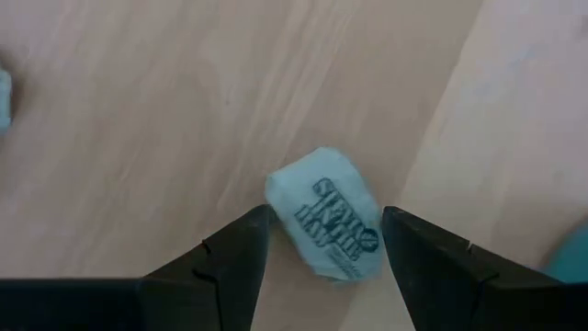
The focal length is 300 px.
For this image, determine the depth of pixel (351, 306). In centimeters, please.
11.4cm.
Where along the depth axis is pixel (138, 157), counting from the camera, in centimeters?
10.2cm.
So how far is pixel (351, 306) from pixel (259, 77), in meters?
0.094m.
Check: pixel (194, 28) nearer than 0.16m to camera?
Yes.
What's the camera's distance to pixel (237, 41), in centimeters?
10.9cm.
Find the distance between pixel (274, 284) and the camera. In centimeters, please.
10.9cm.
